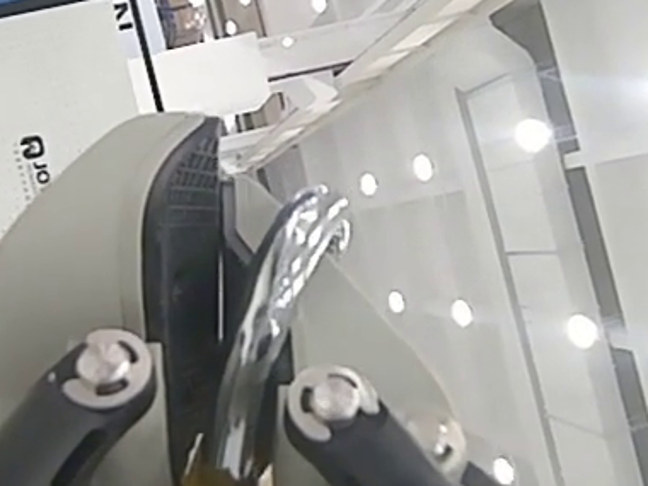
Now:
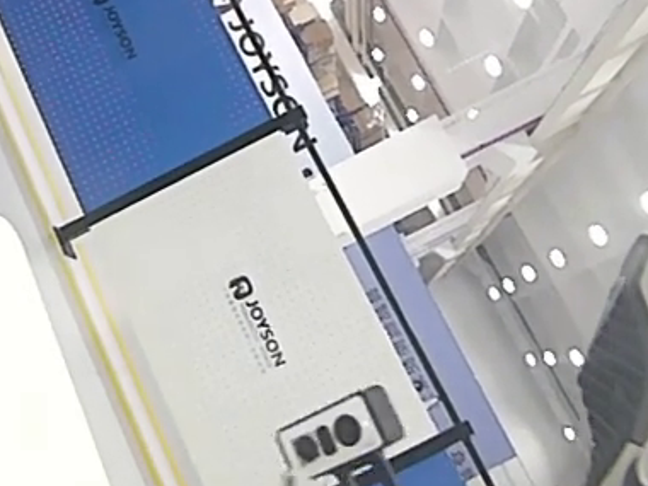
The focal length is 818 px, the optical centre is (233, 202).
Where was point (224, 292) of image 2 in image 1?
[13, 148]
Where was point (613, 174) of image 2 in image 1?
[396, 132]
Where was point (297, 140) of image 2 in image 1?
[124, 13]
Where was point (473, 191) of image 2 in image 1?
[269, 116]
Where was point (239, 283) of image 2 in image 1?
[31, 143]
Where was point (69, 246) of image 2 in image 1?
out of view
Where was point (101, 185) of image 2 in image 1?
out of view
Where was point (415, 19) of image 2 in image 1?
out of view
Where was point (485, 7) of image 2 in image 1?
out of view
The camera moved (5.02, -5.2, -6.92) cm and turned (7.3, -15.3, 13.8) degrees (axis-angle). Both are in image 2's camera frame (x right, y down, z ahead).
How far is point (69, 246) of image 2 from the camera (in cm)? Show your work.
Same point in image 1: out of view, so can't triangulate
Estimated depth ≈ 355.4 cm
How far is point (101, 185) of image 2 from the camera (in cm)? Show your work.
Same point in image 1: out of view, so can't triangulate
Estimated depth ≈ 355.3 cm
